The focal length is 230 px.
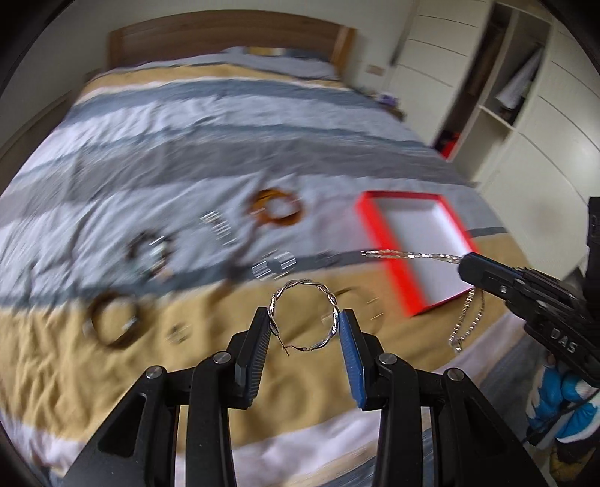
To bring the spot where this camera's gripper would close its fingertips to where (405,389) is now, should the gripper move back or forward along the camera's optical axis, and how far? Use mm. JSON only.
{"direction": "back", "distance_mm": 71}

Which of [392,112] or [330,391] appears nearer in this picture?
[330,391]

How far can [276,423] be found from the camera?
6.99 inches

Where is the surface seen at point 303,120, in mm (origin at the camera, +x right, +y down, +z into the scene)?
(-3, -414, 623)

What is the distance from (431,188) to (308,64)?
51.07 inches

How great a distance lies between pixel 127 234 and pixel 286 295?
0.237 m

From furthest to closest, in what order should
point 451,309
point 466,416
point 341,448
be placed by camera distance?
point 451,309, point 341,448, point 466,416

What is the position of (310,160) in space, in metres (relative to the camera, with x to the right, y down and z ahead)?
(0.011, -0.201, 0.462)

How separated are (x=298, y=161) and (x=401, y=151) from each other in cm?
39.1

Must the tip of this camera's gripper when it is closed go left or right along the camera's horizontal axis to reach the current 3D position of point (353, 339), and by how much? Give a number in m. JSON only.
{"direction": "right", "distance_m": 0.020}

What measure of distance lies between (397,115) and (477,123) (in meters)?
0.685

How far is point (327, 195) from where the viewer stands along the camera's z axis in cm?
39.3

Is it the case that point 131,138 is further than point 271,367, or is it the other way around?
point 131,138

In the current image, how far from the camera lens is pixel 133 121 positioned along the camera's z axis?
1.543 feet

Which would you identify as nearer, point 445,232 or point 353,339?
point 353,339

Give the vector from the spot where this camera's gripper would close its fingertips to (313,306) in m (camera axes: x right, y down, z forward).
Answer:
(0.010, 0.025, 0.133)

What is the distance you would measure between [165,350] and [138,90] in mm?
1232

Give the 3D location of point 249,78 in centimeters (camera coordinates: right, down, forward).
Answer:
(-28.7, -91.6, 91.5)

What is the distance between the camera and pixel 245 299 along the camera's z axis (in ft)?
0.809

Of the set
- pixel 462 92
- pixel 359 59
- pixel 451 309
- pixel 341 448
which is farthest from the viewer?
pixel 359 59

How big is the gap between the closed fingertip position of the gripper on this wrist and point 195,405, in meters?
0.085

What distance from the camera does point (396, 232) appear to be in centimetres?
37.3

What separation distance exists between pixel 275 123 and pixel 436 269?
0.545m

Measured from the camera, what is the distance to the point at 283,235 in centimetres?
31.8

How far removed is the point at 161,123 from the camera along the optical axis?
47.0 centimetres

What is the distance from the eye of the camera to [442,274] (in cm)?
34.5

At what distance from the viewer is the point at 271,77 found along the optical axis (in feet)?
3.256
